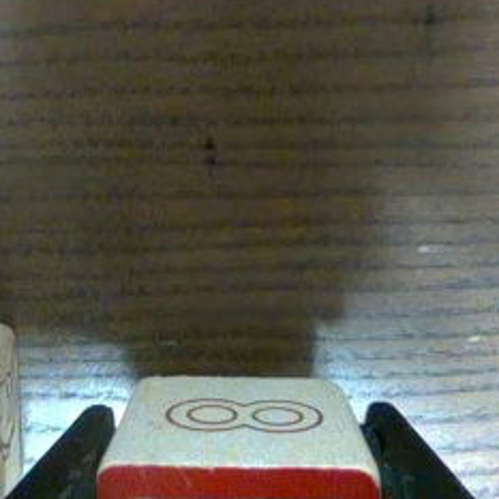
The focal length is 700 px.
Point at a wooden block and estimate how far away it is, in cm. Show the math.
Pixel: (236, 476)
Endpoints: (99, 481), (377, 481)
Apparent size = 377 - 99 = 278 px
Real size ~ 2.9 cm
Distance = focal length * real size / apparent size = 700 * 2.9 / 278 = 7.3 cm
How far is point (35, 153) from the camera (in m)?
0.106
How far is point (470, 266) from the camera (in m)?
0.112
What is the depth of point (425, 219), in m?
0.110
